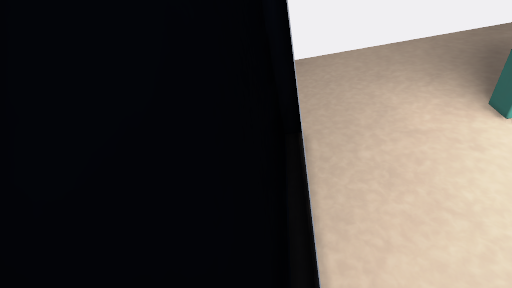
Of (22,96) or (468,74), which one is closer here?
(22,96)

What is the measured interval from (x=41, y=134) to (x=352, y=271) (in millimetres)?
1067

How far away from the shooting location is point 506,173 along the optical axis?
44.20 inches

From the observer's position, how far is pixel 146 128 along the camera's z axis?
0.201 meters

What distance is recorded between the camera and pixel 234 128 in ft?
1.506

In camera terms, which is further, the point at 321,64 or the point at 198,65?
the point at 321,64

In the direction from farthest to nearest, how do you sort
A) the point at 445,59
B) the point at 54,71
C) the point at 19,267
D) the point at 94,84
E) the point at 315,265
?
the point at 445,59 → the point at 315,265 → the point at 94,84 → the point at 54,71 → the point at 19,267

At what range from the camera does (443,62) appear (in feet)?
6.271

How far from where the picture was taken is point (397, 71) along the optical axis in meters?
1.951

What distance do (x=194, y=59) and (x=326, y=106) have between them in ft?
5.241

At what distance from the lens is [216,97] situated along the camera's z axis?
14.93 inches

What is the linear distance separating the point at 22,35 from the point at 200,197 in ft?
0.673

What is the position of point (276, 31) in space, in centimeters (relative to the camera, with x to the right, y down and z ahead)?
(10.1, -55.2, 125.1)

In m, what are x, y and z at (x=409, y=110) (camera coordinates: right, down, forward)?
(0.951, -0.207, 1.578)

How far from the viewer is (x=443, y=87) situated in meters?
1.681

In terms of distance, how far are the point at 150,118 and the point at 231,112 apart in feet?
0.821

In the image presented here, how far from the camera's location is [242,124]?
524mm

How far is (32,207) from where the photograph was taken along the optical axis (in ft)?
0.368

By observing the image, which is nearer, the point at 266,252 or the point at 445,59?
the point at 266,252

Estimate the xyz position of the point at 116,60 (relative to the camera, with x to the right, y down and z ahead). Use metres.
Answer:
(-0.096, -0.058, 0.176)

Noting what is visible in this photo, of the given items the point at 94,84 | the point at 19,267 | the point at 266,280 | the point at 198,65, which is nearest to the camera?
the point at 19,267

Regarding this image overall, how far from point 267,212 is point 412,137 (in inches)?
43.76

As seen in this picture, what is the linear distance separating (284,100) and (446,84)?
1130 millimetres
